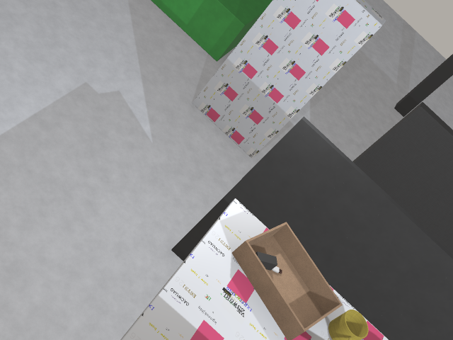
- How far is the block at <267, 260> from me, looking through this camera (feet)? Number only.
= 6.0
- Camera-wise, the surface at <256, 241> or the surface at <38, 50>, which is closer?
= surface at <256, 241>
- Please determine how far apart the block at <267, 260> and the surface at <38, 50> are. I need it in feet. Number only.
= 5.6
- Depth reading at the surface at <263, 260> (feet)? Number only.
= 5.9
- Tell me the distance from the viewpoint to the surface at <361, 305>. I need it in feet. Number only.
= 7.7
